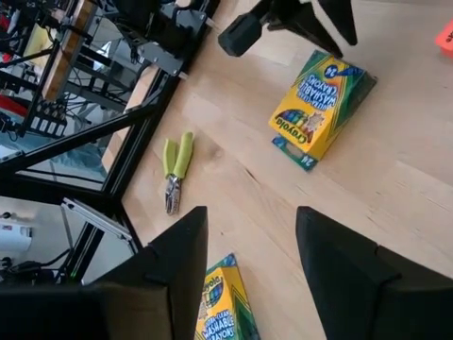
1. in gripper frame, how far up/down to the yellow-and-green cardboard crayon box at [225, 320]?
22.3 centimeters down.
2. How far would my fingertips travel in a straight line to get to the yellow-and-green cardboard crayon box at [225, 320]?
Roughly 27.7 centimeters.
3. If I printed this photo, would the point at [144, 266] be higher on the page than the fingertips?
No.
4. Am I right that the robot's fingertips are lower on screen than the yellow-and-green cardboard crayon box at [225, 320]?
No.
